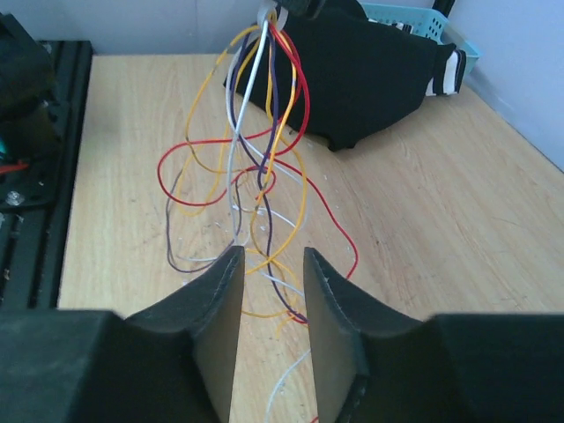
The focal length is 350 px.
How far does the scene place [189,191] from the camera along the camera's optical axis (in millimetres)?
429

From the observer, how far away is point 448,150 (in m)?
0.551

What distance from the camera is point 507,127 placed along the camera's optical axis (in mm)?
615

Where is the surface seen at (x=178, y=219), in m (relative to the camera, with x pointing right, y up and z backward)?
(-0.121, -0.007, -0.398)

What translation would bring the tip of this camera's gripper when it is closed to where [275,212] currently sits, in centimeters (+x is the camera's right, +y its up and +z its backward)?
(-0.5, 1.9, -27.4)

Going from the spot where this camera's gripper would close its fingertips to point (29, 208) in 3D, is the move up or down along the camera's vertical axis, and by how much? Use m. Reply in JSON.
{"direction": "up", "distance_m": 0.024}

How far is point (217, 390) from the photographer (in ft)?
0.266

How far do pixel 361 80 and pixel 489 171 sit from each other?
0.788ft

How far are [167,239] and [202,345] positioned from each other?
332 mm

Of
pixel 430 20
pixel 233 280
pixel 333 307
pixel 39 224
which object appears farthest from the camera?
pixel 430 20

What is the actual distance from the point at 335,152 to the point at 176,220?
0.250m

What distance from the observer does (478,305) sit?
14.60 inches

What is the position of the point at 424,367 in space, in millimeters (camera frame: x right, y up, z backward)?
(13, -14, -31)

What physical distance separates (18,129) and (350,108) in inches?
16.52

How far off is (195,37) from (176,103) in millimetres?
224

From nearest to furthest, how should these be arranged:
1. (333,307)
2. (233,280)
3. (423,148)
1. (333,307)
2. (233,280)
3. (423,148)

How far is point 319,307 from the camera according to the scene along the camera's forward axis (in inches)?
3.26

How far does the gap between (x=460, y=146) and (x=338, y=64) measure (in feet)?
0.782

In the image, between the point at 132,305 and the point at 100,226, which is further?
the point at 100,226

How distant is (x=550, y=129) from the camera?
0.591 metres

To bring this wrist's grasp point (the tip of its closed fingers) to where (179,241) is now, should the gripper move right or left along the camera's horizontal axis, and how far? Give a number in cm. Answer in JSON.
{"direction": "left", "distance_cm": 10.9}

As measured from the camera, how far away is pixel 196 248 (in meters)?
0.376

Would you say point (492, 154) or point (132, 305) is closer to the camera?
point (132, 305)

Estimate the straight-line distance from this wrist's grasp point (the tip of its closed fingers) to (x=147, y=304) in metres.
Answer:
0.230

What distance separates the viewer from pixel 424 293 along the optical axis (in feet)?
1.226

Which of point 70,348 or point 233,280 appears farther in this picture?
point 233,280

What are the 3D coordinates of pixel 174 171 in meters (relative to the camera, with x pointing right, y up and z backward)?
(-0.142, 0.055, -0.449)
